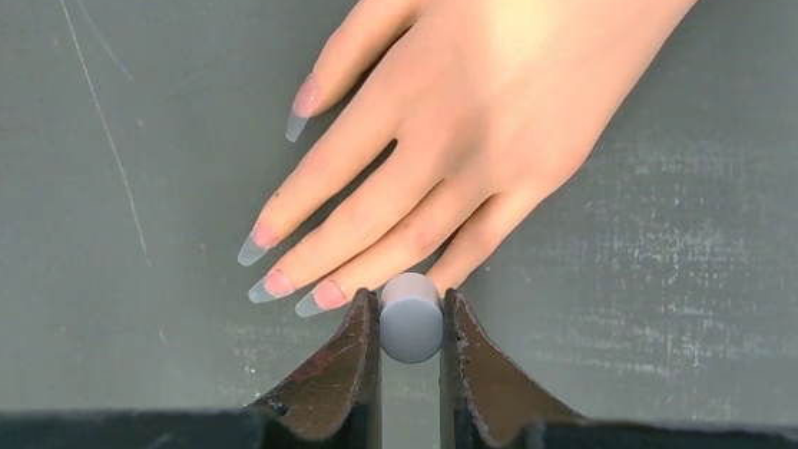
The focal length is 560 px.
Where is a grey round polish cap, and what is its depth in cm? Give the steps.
Location: (411, 313)
Edge pixels: (380, 317), (441, 317)
Size in the image = 441 − 380 = 61 px
True size ≈ 1.4 cm
Distance from the camera = focal length × true size / size in the image = 560 × 1.4 / 61 = 12.9 cm
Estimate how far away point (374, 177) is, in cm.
18.3
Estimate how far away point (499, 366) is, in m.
0.097
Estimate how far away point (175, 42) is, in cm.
21.1
